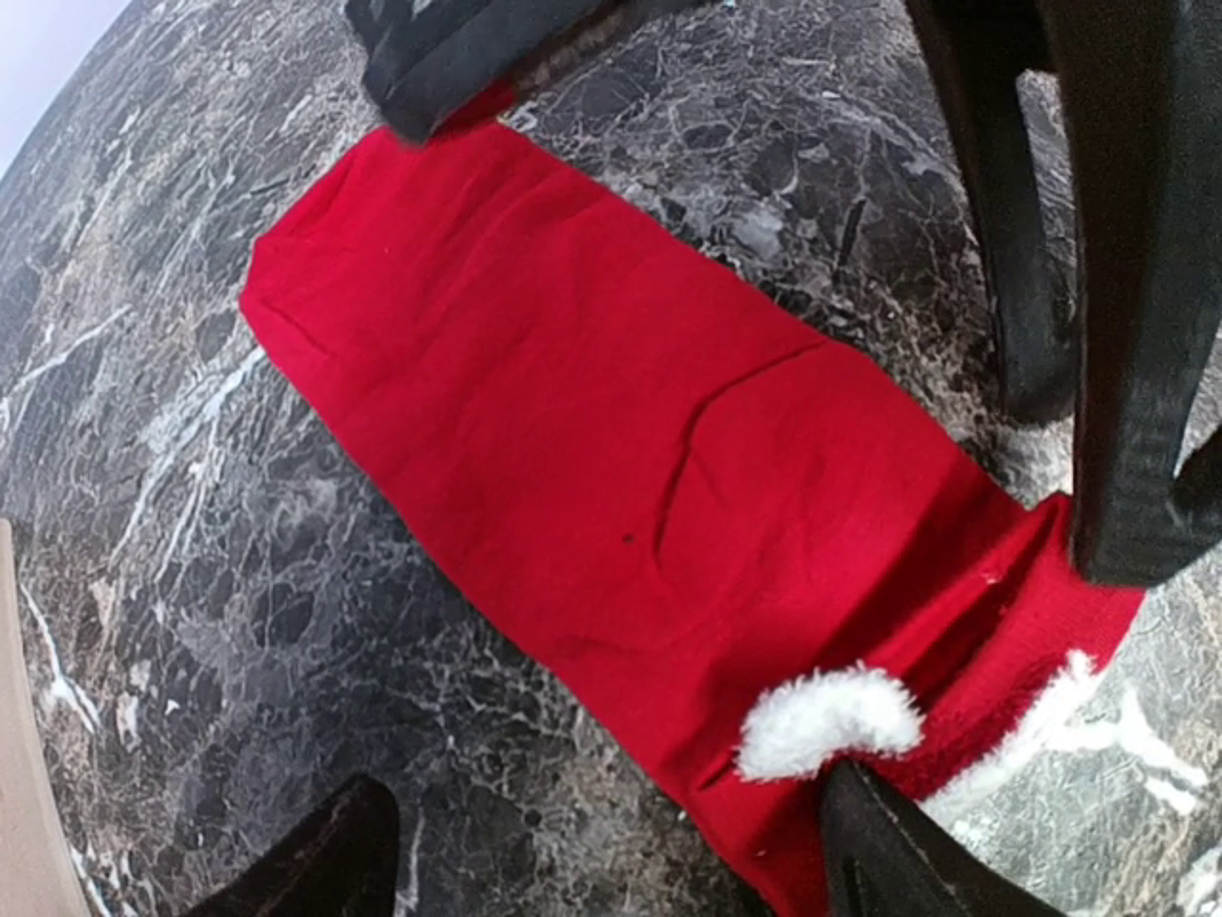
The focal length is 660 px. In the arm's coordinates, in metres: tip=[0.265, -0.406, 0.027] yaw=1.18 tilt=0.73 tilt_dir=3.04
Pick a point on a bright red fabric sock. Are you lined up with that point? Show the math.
Bright red fabric sock: pixel (676, 488)
Spot straight below the gripper: (633, 780)
Offset right in the image: about 0.010 m
Offset up in the image: about 0.051 m
Image right, in the arm's axes = (cos(yaw), sin(yaw)) = (cos(1.18), sin(1.18)) = (0.381, 0.925)
Image up, in the arm's axes = (-sin(yaw), cos(yaw)) = (-0.925, 0.381)
Move = offset right * image right + offset up * image up = 0.010 * (0.381, 0.925) + 0.051 * (-0.925, 0.381) = (-0.043, 0.029) m
New position = tip + move = (0.265, -0.406) + (-0.043, 0.029) = (0.222, -0.377) m
Distance to move = sqrt((-0.043)^2 + 0.029^2) = 0.052 m
Lined up (within 0.02 m)? 0.052 >= 0.02, so no
